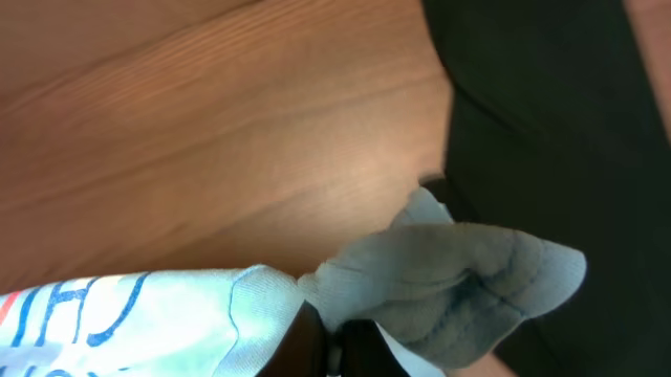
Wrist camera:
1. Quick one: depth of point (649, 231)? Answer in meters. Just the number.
0.344
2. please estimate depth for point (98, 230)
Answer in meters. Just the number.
0.445
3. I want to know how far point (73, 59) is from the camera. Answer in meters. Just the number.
0.449
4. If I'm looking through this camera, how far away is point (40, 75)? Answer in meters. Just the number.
0.464
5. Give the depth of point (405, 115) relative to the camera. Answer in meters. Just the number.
0.401
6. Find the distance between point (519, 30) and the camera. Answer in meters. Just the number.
0.378
